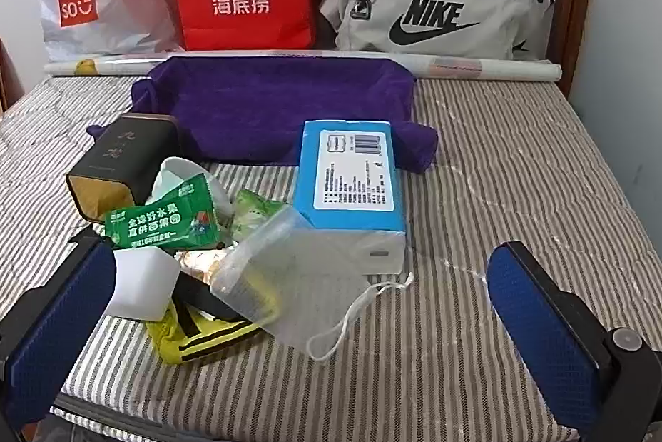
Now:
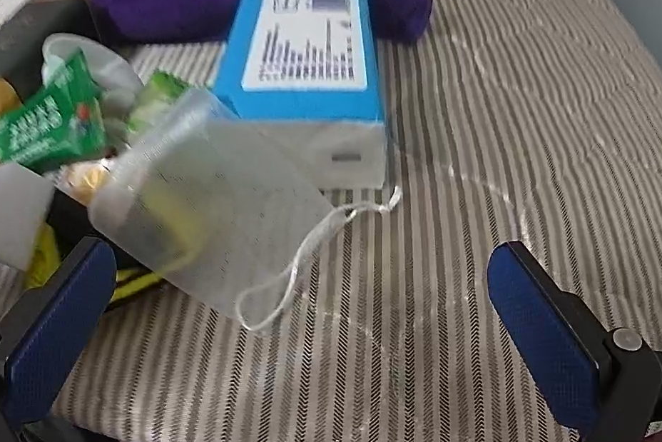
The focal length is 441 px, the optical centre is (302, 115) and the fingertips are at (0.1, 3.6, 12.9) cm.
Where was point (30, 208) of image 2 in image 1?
[167, 279]
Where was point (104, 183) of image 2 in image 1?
[220, 267]
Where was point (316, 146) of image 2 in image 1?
[360, 246]
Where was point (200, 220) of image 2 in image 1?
[283, 291]
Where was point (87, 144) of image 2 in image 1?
[204, 239]
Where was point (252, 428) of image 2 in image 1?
[319, 421]
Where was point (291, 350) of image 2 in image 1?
[343, 374]
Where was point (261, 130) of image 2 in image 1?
[326, 236]
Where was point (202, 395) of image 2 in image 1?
[284, 402]
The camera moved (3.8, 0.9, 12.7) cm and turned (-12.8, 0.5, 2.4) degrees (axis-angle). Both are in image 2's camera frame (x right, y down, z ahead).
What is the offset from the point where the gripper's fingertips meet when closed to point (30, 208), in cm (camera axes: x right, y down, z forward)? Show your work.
In image 1: (167, 279)
Lens distortion: too large to triangulate
Estimated depth ≈ 18.5 cm
Right of the camera ≈ -13.5 cm
Down from the camera ≈ 4.6 cm
From the fingertips = (right, down, depth) − fingertips = (-13.5, 4.6, 18.5) − (0.1, 3.6, 12.9) = (-13.6, 1.0, 5.6) cm
Between the fingers? no
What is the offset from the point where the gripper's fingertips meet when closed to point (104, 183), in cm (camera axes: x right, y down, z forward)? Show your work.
In image 1: (220, 267)
Lens distortion: too large to triangulate
Estimated depth ≈ 20.4 cm
Right of the camera ≈ -9.9 cm
Down from the camera ≈ 3.5 cm
From the fingertips = (right, down, depth) − fingertips = (-9.9, 3.5, 20.4) − (0.1, 3.6, 12.9) = (-10.0, -0.1, 7.5) cm
Between the fingers? no
